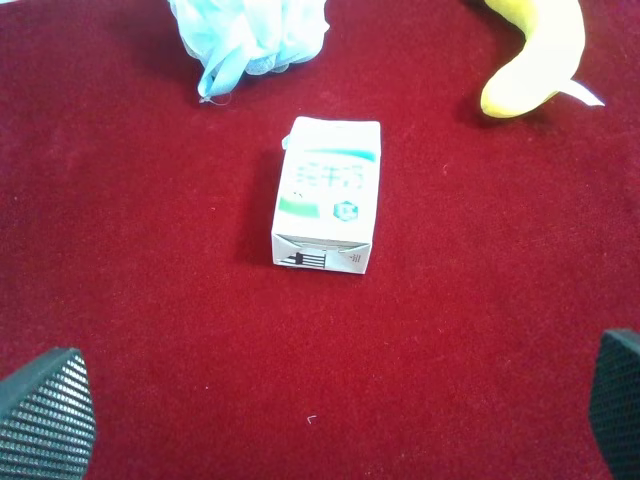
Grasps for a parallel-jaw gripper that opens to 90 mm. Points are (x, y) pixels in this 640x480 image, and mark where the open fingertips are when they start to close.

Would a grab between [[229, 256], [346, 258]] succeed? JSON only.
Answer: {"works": false, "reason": "finger_hits_object"}

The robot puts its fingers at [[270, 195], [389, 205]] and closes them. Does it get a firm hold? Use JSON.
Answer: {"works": true}

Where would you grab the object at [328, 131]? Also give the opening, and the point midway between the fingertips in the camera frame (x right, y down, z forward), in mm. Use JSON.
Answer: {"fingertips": [[268, 195], [391, 205]], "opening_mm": 87, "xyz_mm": [4, -29, 429]}

